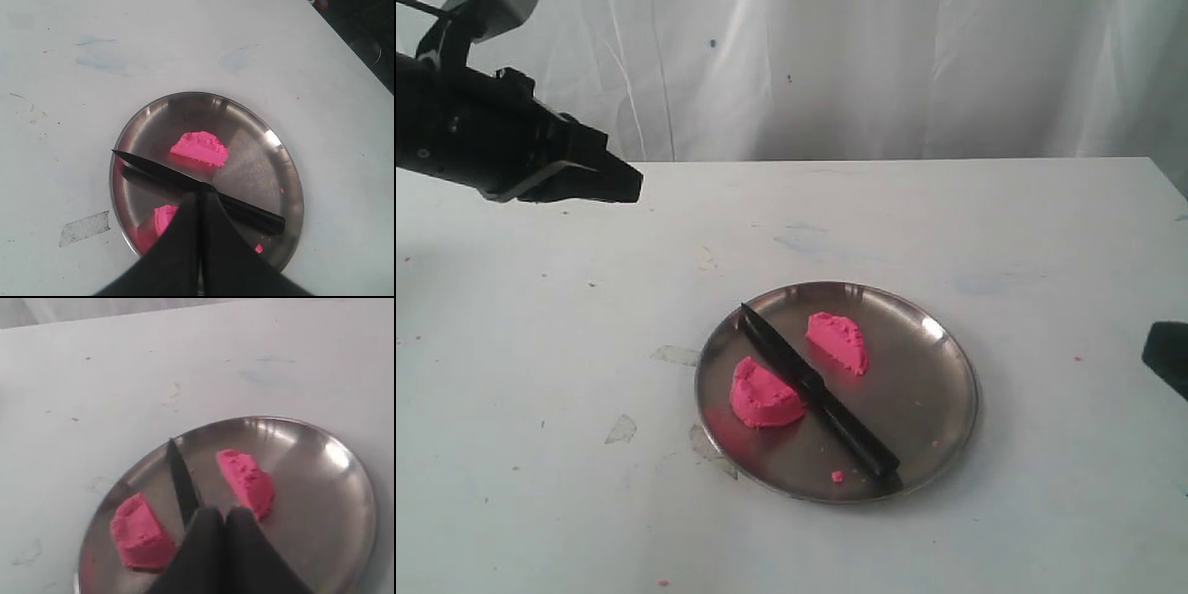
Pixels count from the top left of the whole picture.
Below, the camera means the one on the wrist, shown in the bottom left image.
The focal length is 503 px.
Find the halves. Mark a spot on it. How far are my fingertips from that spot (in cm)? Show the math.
Where the fingertips would meet: at (219, 552), depth ~ 12.0 cm
Halves: at (141, 534), depth ~ 43.2 cm
Ahead = object depth - fingertip depth = 43.2 - 12.0 = 31.2 cm
Right of the fingertips ~ -6.3 cm
Down from the fingertips ~ 7.2 cm
Straight-line distance = sqrt(ahead**2 + right**2 + down**2) = sqrt(31.2**2 + (-6.3)**2 + 7.2**2) = 32.6 cm
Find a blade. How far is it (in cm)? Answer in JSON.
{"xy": [185, 486], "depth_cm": 47.0}
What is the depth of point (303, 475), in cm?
45.6
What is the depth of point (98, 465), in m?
0.573
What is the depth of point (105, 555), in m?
0.448
